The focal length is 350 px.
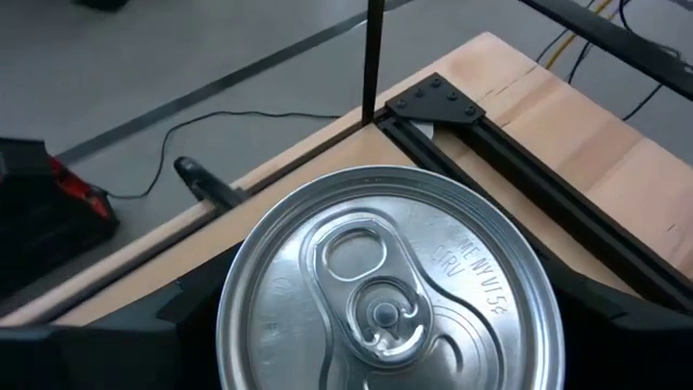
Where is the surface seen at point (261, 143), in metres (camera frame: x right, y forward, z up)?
(-0.328, 1.389, 0.199)

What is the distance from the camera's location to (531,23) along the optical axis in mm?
1735

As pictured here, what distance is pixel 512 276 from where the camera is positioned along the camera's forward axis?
0.076 metres

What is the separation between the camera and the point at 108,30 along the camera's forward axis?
1757 millimetres

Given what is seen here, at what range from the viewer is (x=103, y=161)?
4.447ft

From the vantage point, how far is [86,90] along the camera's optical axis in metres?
1.553

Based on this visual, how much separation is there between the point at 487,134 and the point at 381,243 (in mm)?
251

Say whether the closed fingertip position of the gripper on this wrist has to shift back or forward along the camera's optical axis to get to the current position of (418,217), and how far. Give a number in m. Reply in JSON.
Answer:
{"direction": "back", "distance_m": 0.026}

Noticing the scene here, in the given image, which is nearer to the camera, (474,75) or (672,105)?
(474,75)

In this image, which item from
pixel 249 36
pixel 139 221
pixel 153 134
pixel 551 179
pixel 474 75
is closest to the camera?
pixel 551 179

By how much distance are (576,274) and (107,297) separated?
0.757 feet

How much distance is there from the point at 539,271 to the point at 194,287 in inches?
2.85

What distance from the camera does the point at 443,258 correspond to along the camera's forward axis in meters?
0.078

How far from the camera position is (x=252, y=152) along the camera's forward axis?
4.486 ft

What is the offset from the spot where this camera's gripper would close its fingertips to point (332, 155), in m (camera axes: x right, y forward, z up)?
(-0.019, 0.147, 0.047)

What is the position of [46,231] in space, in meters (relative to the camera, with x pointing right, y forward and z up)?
(-0.853, 0.996, -0.106)

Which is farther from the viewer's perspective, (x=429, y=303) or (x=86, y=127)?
(x=86, y=127)

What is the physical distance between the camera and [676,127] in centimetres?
126.1

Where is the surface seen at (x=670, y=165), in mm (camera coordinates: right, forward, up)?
(280, 300, 25)

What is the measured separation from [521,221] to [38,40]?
2.324 m

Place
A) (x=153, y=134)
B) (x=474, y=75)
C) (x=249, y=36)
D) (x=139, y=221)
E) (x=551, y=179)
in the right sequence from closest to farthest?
(x=551, y=179) → (x=474, y=75) → (x=139, y=221) → (x=153, y=134) → (x=249, y=36)

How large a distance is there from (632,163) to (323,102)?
129.4 centimetres

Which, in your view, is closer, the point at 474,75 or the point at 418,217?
the point at 418,217

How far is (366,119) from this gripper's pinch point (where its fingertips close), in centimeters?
16.8

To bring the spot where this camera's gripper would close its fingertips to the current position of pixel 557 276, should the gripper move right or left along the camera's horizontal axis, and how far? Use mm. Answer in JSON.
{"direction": "right", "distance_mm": 35}

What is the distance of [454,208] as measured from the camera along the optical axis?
8.3 centimetres
